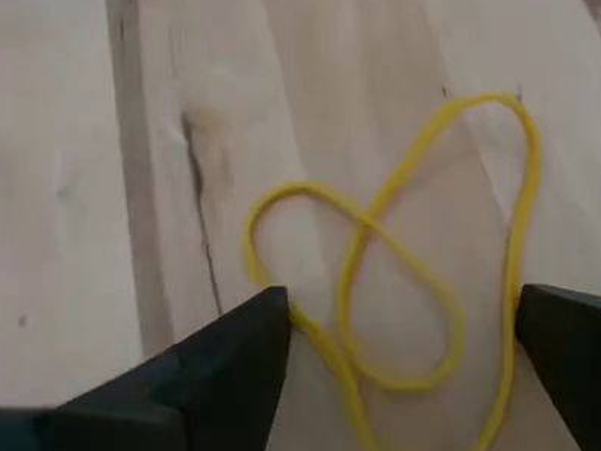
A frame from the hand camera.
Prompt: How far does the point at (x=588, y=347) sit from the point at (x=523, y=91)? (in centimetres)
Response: About 6.0 cm

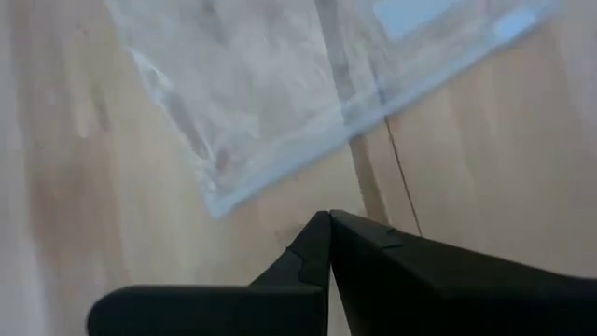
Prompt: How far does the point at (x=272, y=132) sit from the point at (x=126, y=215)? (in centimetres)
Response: About 8.4 cm

